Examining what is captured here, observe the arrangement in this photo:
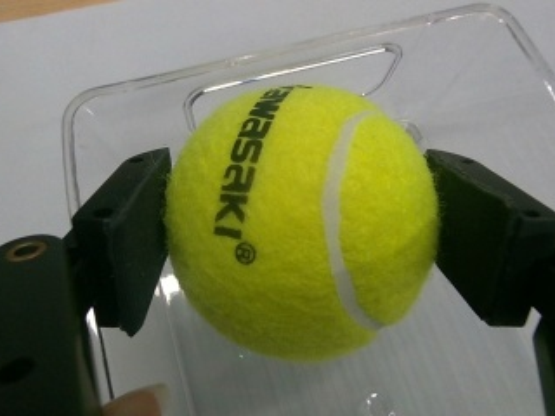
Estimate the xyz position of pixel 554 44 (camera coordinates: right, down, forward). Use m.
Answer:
(0.172, -0.102, 0.235)

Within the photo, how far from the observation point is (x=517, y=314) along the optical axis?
0.084 meters

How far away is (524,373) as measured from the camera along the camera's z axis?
165 millimetres

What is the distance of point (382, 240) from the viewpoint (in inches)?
3.16

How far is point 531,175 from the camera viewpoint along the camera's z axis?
19.9 centimetres

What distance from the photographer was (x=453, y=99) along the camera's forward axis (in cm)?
21.4

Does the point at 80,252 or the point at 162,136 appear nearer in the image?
the point at 80,252

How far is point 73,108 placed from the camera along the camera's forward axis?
11.4cm

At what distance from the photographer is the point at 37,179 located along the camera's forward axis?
7.35 inches

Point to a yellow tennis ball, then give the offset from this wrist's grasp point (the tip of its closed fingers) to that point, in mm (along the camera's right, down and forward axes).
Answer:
[299,219], offset (1, 7, -30)

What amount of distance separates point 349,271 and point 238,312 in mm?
27

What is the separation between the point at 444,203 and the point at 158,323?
12.6 centimetres

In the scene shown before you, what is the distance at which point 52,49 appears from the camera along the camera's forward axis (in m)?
0.215

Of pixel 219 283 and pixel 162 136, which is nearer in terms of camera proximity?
pixel 219 283

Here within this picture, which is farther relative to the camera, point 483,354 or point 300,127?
point 483,354

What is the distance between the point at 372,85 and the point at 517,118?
0.084m

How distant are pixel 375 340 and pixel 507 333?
0.061 m

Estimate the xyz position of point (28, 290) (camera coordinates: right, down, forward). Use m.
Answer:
(-0.043, 0.014, 0.064)
